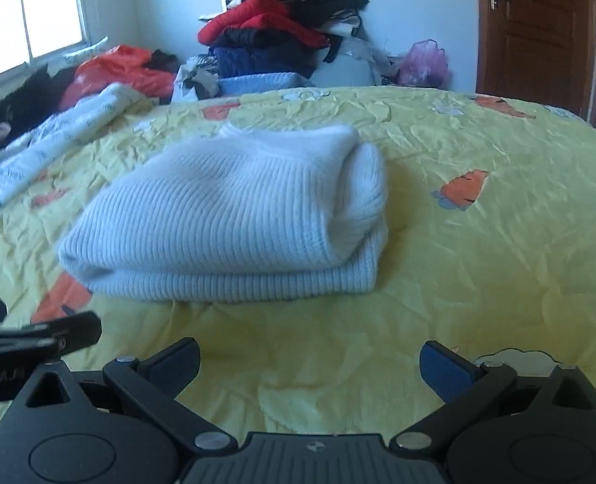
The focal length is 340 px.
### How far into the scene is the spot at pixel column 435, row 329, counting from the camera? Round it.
I'd estimate 7 in.

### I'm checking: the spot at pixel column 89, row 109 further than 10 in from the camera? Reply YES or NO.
YES

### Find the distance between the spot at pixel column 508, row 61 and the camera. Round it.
Its depth is about 67 in.

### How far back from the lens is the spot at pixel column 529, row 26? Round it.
That's 59 in.

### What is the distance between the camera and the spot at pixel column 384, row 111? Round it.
Depth: 21 in.

